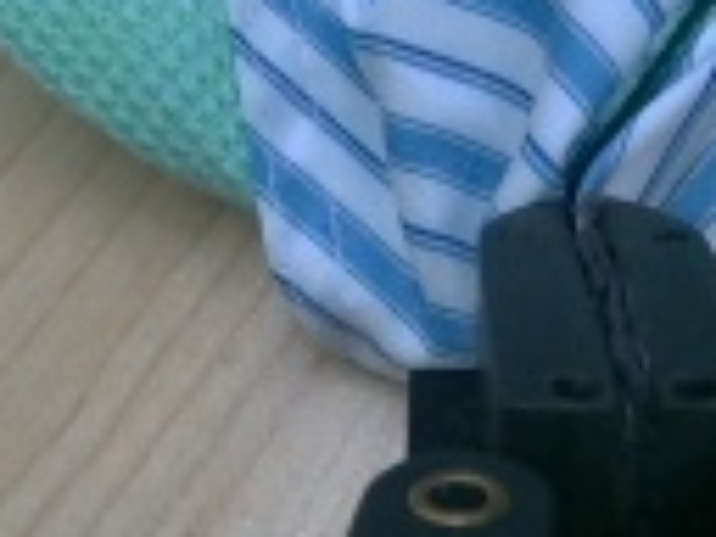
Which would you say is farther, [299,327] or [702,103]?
[299,327]

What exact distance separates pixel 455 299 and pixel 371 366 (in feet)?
0.062

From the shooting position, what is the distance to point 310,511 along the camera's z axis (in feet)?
0.404

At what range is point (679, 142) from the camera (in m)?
0.101

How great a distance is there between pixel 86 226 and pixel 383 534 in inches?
3.10

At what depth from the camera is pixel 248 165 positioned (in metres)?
0.122

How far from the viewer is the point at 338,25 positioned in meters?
0.113

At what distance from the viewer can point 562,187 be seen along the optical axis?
101mm

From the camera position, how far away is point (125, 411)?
0.427 feet

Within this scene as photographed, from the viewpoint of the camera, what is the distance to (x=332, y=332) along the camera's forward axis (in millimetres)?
120

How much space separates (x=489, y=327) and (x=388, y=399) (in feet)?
0.127

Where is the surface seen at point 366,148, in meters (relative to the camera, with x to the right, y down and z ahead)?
(0.001, -0.011, 0.111)

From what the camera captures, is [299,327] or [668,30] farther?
[299,327]

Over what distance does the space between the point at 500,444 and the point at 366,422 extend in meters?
0.047

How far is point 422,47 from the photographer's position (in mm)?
104

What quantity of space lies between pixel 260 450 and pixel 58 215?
0.037 m

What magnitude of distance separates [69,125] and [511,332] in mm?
78

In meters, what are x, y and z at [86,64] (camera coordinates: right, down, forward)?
(-0.029, -0.022, 0.134)

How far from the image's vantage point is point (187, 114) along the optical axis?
0.425 ft

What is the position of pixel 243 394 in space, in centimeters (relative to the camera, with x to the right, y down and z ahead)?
(-1.2, 1.3, 12.9)
